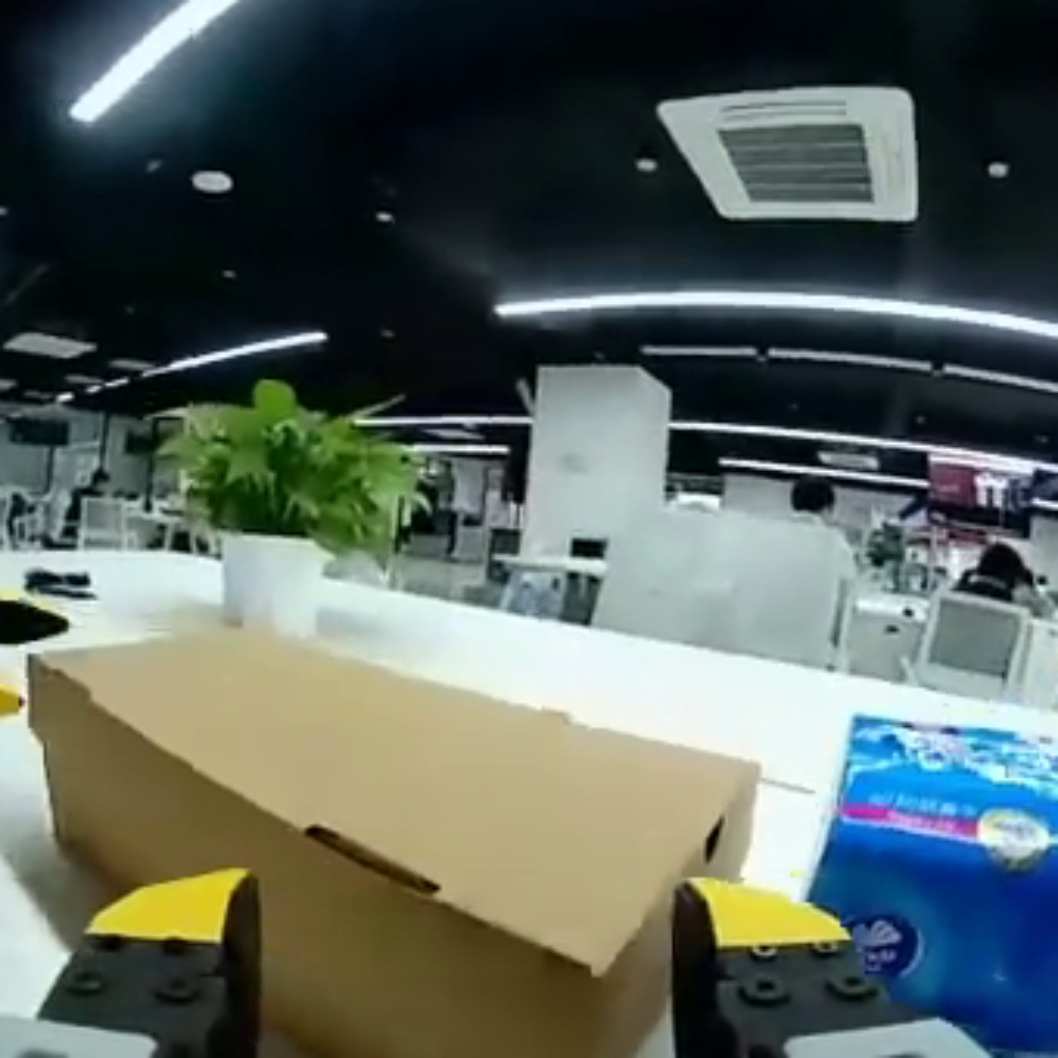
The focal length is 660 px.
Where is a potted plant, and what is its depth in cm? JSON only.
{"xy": [290, 483], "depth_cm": 81.4}
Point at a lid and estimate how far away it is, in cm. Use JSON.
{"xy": [549, 826], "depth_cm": 16.8}
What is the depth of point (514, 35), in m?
1.681
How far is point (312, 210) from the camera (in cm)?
314.0
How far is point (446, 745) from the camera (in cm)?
22.8
